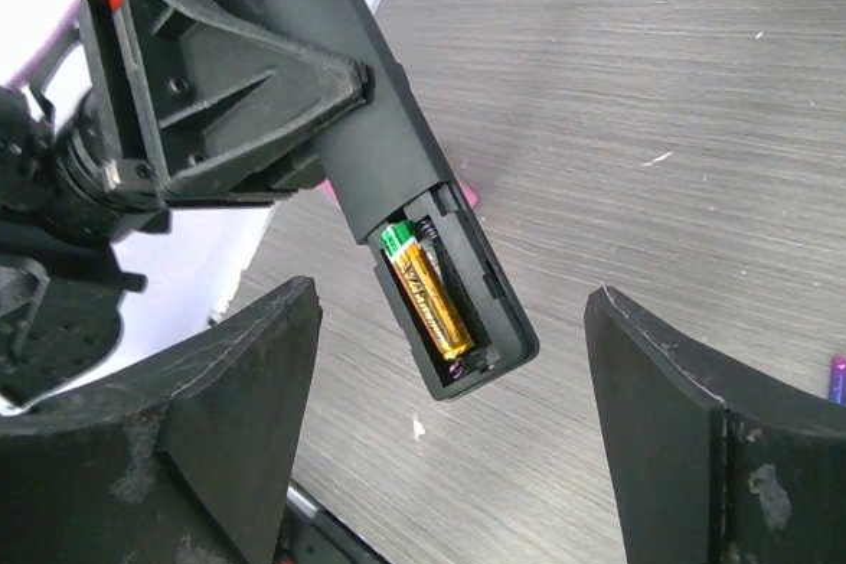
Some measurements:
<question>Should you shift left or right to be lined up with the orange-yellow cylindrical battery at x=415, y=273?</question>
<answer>Left</answer>
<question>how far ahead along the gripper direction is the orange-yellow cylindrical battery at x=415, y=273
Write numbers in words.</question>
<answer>Twenty-three millimetres</answer>
